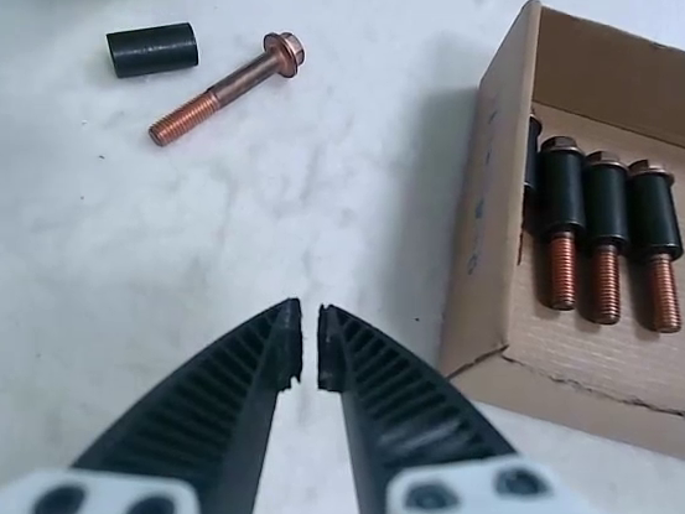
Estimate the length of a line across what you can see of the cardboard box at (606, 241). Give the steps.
Physical size ≈ 16.2 cm
Edge pixels: (581, 429), (635, 37)
Size in pixels = √((635 − 581)² + (429 − 37)²) = 396 px
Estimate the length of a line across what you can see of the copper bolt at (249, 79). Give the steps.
Physical size ≈ 7.5 cm
Edge pixels: (169, 143), (298, 41)
Size in pixels = √((298 − 169)² + (143 − 41)²) = 164 px
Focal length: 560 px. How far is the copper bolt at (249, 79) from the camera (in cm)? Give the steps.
Depth = focal length × physical size ÷ size in pixels = 560 × 7.5 ÷ 164 = 25.6 cm
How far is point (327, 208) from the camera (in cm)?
23.6
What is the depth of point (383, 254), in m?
0.23
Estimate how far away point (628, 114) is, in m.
0.27
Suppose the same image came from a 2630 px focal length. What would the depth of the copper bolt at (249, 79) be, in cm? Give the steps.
Depth = focal length × physical size ÷ size in pixels = 2630 × 7.5 ÷ 164 = 120.3 cm
